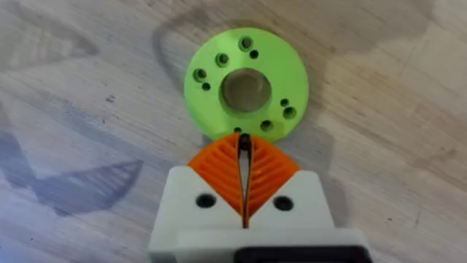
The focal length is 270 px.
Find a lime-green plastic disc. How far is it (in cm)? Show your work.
Position in the image: (245, 51)
Opposite edges: (185, 81), (308, 86)
Size in the image = sqrt((308 - 185)**2 + (86 - 81)**2) = 123 px
True size ~ 8.8 cm
Distance = focal length * true size / size in the image = 270 * 8.8 / 123 = 19.3 cm
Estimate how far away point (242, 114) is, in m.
0.208
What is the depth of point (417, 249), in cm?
25.8
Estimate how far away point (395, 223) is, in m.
0.248
